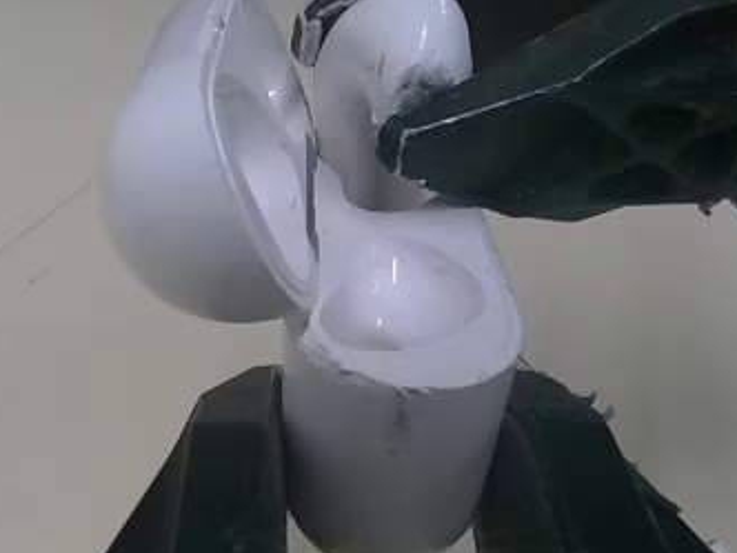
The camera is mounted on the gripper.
[INFO] range the white earbud case near (391, 449) to point (380, 489) (inches): 0.2
[INFO] the white earbud case near (391, 449) distance to camera (inches): 2.8
[INFO] distance from camera to point (254, 7) (inches): 3.3
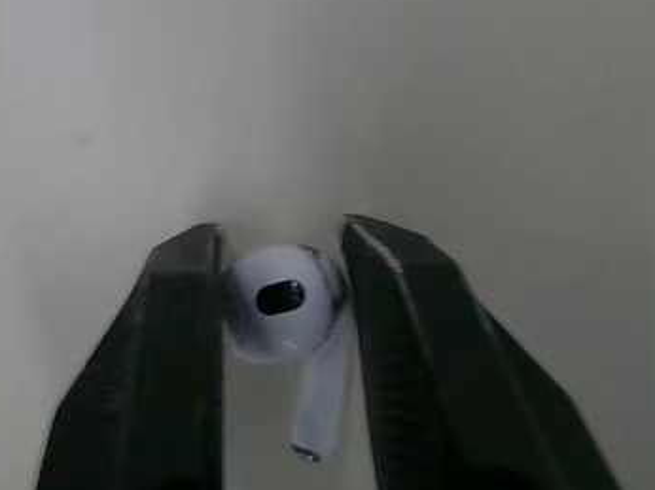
[INFO] range the pinched earbud near (279, 301) to point (330, 78) (inches): 1.3
[INFO] the pinched earbud near (279, 301) distance to camera (inches): 3.8
[INFO] distance from camera to point (148, 396) (inches): 2.6
